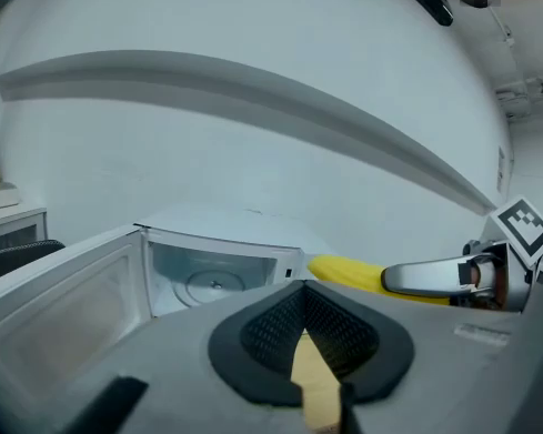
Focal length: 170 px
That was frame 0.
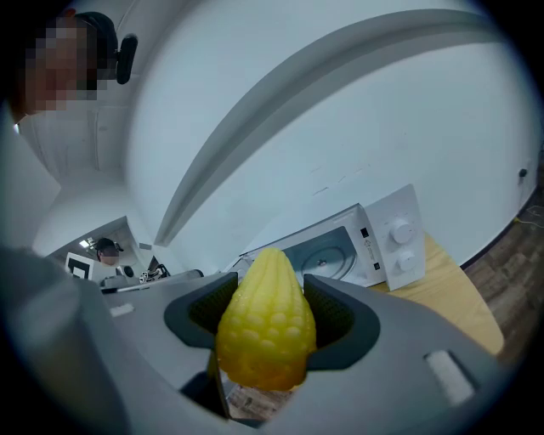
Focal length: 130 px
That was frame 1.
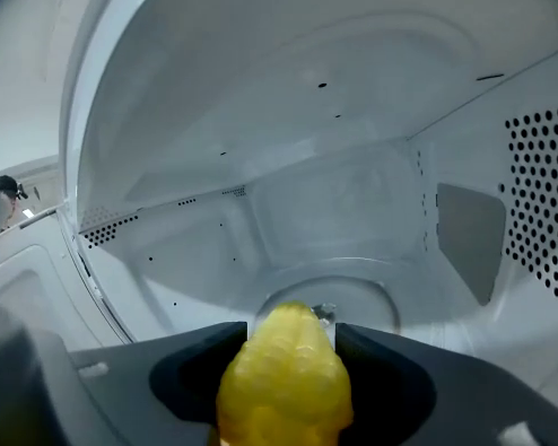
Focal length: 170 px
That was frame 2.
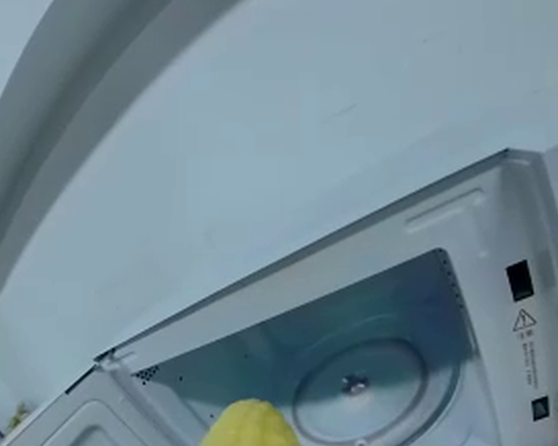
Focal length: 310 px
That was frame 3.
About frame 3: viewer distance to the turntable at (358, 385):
335 millimetres
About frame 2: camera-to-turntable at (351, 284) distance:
211 millimetres
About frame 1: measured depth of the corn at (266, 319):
60 millimetres
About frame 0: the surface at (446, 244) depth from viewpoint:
1014 millimetres
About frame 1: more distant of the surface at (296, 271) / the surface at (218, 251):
the surface at (218, 251)
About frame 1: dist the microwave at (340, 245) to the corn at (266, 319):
484 millimetres
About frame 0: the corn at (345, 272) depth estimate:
164 millimetres
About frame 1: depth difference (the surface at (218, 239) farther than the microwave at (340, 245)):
554 millimetres
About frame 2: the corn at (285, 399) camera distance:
46 millimetres
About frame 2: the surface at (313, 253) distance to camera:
297 millimetres
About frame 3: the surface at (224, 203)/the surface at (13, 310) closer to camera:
the surface at (224, 203)
